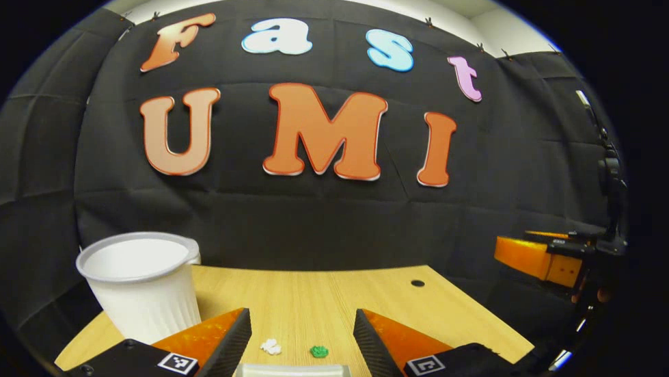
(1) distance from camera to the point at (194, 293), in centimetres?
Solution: 31 centimetres.
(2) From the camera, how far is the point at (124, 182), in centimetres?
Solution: 51 centimetres.
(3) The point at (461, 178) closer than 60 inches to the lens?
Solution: Yes.
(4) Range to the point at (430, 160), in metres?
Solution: 0.74 metres.
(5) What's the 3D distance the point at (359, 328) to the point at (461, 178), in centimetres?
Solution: 84 centimetres.
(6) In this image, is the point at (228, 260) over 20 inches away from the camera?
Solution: Yes.
